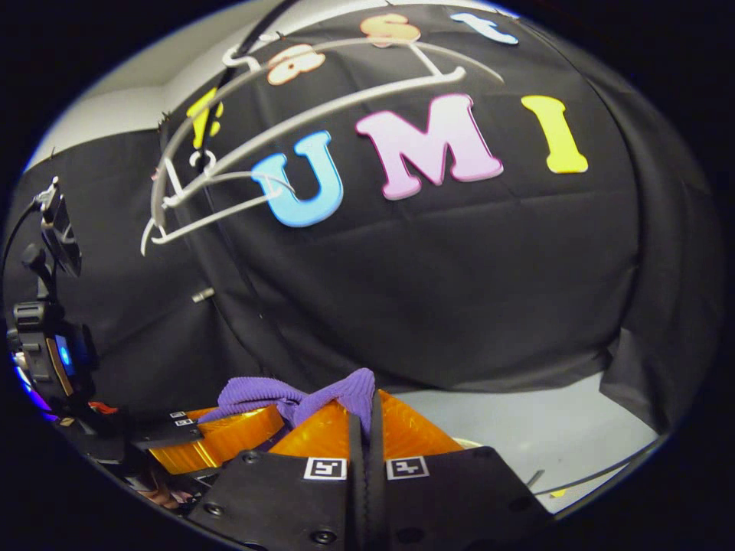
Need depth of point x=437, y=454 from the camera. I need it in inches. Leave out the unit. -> 2.6
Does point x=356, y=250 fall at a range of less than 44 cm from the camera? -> no
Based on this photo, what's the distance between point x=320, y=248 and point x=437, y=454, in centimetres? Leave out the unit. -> 74.8
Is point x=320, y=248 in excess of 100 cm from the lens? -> no
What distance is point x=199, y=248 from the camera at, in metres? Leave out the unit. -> 0.912
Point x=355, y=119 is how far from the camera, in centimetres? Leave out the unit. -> 55.9
